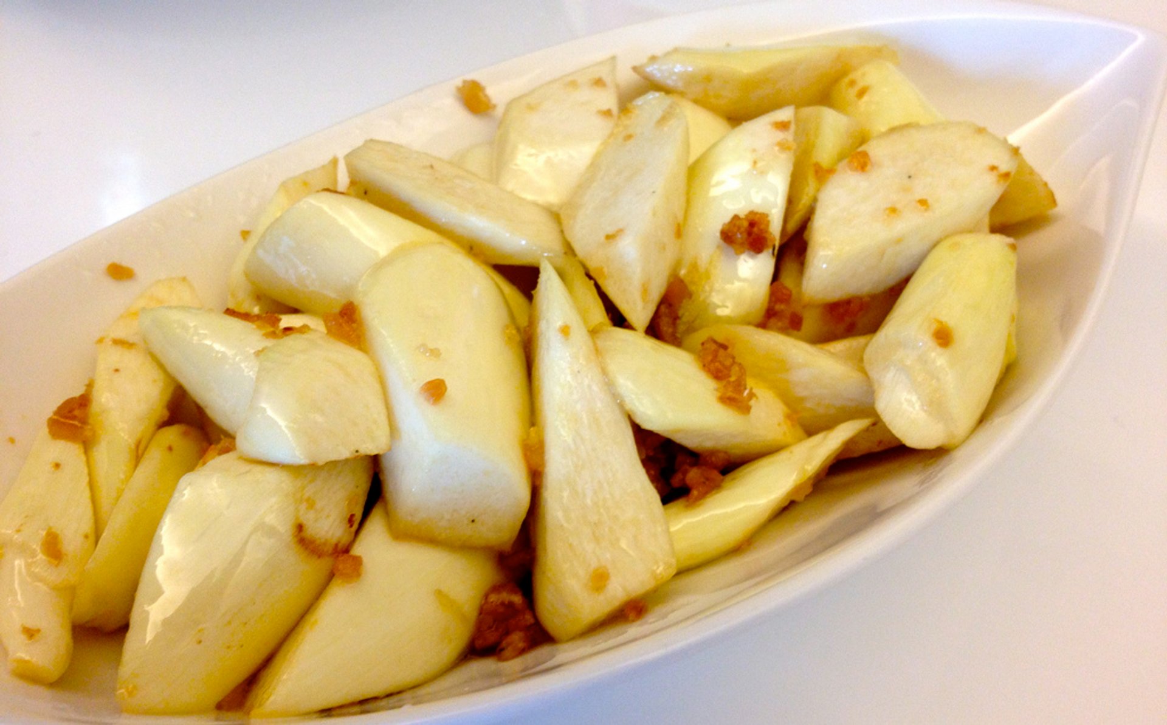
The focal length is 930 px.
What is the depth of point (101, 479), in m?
0.161
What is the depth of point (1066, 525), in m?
0.197
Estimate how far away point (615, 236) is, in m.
0.172
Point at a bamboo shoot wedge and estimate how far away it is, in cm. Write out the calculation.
Pixel: (588, 480)
Endpoints: (550, 266), (602, 617)
Size in pixels = √((602 - 550)² + (617 - 266)²) = 355 px
Real size ≈ 5.8 cm
Depth = focal length × real size / size in pixels = 930 × 5.8 / 355 = 15.2 cm
